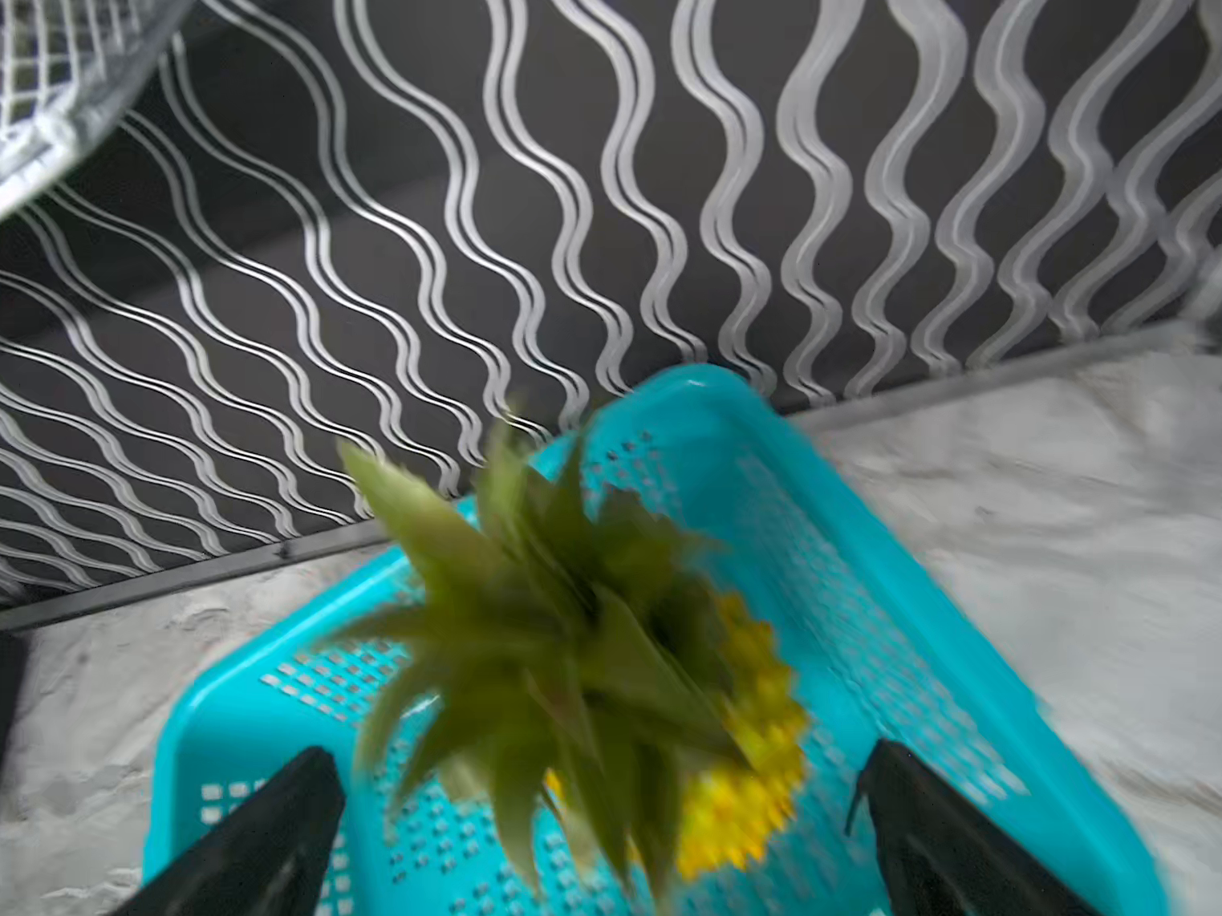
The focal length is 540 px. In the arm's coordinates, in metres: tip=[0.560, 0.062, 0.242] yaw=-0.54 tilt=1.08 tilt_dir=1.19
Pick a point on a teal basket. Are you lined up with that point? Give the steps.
Teal basket: pixel (900, 673)
Going straight down, the gripper lands at: (736, 832)
Error right in the picture ≈ 0.080 m
Error up in the picture ≈ 0.049 m
Picture right, in the arm's axes = (cos(yaw), sin(yaw)) = (cos(-0.54), sin(-0.54)) = (0.858, -0.514)
Picture up, in the arm's axes = (-sin(yaw), cos(yaw)) = (0.514, 0.858)
Move = error right × picture right + error up × picture up = 0.080 × (0.858, -0.514) + 0.049 × (0.514, 0.858) = (0.094, 0.001) m
Goal = tip + move = (0.560, 0.062) + (0.094, 0.001) = (0.654, 0.063) m
Distance to move = √(0.094² + 0.001²) = 0.094 m
Lined up (within 0.02 m)? 0.094 ≥ 0.02, so no
